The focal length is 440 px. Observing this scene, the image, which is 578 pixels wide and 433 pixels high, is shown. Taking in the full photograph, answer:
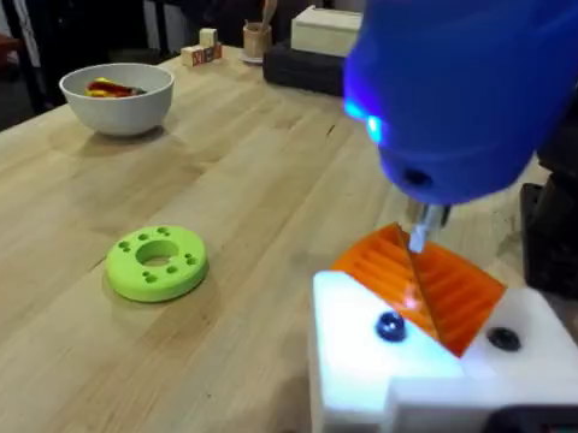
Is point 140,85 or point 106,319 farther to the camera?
point 140,85

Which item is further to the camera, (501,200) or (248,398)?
(501,200)

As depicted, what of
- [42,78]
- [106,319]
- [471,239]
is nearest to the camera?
[106,319]

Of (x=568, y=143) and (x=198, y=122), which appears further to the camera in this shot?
(x=198, y=122)

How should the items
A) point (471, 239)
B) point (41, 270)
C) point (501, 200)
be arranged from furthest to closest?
point (501, 200) > point (471, 239) > point (41, 270)

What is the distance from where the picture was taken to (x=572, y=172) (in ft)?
1.249

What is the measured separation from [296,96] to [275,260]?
1.496ft

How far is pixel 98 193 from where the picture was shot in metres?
0.514

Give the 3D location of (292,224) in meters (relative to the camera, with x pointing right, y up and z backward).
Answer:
(0.003, -0.009, -0.481)

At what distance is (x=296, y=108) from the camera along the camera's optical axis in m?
0.753

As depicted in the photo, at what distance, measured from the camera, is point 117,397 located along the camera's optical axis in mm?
305

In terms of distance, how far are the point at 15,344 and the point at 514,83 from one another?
1.249ft

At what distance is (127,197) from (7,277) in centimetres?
15.1

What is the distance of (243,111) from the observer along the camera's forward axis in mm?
737

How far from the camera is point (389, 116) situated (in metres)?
0.086

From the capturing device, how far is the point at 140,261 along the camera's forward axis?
1.334 ft

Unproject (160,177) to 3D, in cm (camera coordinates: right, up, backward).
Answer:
(-16.0, 4.9, -54.9)

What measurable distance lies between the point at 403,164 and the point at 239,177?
1.550 feet

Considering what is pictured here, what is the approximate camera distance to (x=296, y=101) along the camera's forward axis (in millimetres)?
786

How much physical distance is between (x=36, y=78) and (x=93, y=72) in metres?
2.479

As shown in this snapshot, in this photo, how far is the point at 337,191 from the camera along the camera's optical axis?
0.542 metres

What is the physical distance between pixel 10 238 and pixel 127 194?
12.6 centimetres

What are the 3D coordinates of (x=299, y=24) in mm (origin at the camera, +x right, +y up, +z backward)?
(19, 354, -812)
